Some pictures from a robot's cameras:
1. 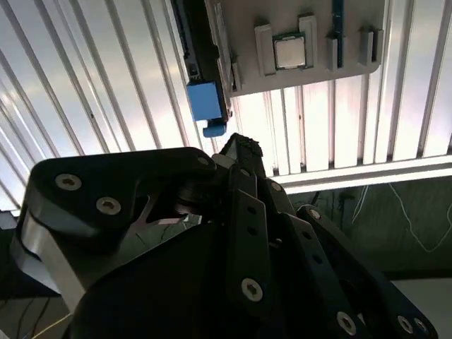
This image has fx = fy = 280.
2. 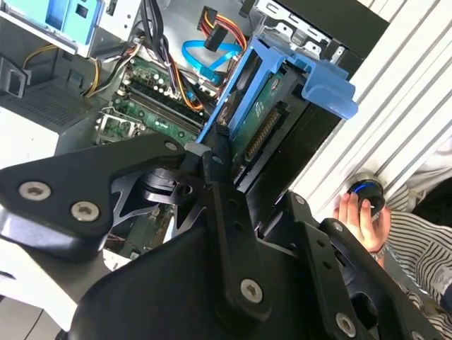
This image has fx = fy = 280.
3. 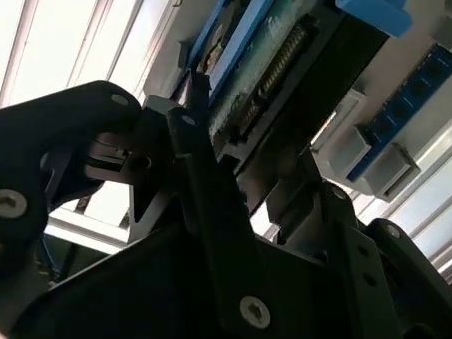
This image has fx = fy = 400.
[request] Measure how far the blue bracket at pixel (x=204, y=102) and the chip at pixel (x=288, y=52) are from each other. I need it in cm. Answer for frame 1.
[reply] 16.4
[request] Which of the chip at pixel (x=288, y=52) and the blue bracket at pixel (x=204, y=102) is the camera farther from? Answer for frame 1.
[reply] chip
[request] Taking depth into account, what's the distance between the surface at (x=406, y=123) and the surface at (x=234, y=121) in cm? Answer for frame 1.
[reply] 22.6
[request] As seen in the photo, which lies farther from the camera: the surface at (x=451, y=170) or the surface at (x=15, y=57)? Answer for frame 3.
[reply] surface at (x=451, y=170)
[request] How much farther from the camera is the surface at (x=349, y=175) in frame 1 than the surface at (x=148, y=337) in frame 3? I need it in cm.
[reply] 34.7
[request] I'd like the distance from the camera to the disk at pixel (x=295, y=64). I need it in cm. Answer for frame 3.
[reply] 10.3
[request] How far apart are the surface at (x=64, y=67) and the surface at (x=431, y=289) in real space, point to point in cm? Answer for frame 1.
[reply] 209.3
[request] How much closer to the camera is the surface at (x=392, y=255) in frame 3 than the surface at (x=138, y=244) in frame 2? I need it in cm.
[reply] 34.3
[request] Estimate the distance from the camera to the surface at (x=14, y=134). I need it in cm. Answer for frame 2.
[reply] 34.6
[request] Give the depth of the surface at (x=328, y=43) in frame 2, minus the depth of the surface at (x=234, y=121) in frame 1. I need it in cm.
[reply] -10.4
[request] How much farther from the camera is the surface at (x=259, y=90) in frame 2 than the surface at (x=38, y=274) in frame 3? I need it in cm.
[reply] 7.7
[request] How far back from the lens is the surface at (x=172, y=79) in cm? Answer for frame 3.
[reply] 24.8
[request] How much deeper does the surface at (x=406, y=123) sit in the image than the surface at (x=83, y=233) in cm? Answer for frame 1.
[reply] 29.8
